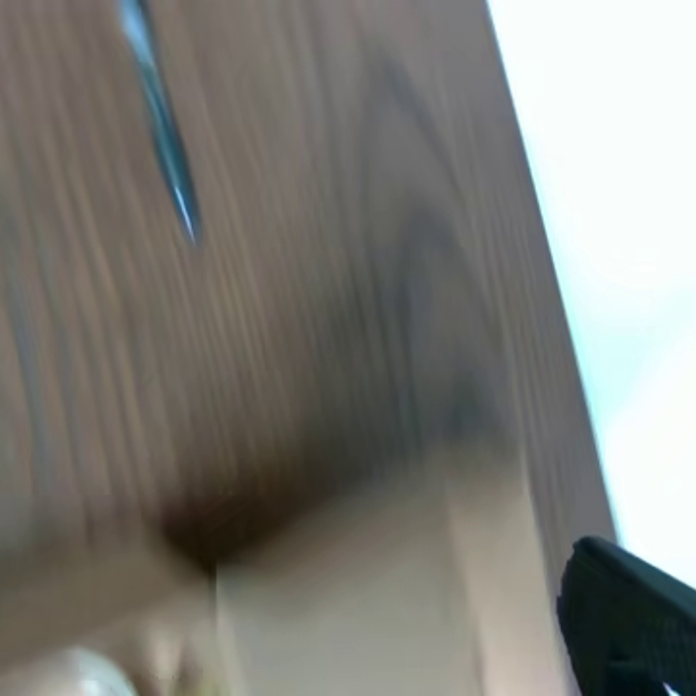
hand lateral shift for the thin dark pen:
Left 0.048 meters
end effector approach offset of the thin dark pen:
0.243 meters
